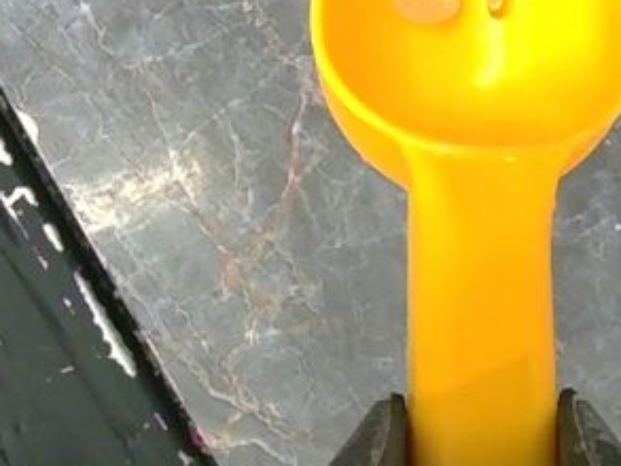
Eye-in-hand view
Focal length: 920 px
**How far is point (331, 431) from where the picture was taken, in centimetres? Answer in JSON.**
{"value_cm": 39}

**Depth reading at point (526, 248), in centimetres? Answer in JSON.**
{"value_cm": 14}

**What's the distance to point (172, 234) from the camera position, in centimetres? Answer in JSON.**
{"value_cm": 36}

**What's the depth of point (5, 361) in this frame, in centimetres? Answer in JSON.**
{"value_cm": 37}

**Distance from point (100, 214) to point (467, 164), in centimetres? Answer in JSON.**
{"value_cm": 24}

